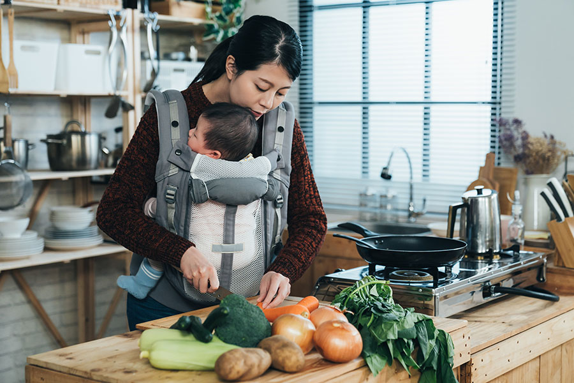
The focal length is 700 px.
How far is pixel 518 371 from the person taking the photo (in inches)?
81.0

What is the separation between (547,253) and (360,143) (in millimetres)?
1718

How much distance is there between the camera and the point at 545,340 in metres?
2.16

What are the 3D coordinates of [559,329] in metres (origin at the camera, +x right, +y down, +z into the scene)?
(0.87, 0.44, 2.24)

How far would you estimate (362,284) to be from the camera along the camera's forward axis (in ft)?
5.44

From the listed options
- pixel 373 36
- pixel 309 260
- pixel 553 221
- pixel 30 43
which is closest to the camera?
pixel 309 260

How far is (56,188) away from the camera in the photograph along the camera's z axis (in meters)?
4.04

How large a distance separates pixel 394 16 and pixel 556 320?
7.51ft

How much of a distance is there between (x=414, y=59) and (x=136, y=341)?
287 cm

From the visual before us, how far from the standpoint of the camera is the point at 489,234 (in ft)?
8.05

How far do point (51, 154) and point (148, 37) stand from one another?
0.82 meters

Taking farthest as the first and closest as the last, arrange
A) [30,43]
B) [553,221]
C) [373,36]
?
[373,36]
[30,43]
[553,221]

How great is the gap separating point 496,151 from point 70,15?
7.82 ft

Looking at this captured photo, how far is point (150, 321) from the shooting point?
182cm

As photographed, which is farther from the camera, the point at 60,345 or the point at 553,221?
the point at 60,345

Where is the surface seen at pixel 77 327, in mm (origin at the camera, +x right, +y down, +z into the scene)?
(-1245, 805, 4180)

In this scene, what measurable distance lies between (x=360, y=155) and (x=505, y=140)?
1012 mm

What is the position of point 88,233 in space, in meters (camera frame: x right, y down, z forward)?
(-1.05, 0.22, 3.74)

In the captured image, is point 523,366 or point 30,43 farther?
point 30,43

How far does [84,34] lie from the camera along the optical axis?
13.2 feet

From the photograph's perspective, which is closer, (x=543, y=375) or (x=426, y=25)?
(x=543, y=375)

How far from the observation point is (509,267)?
7.62 feet

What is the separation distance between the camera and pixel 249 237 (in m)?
1.88
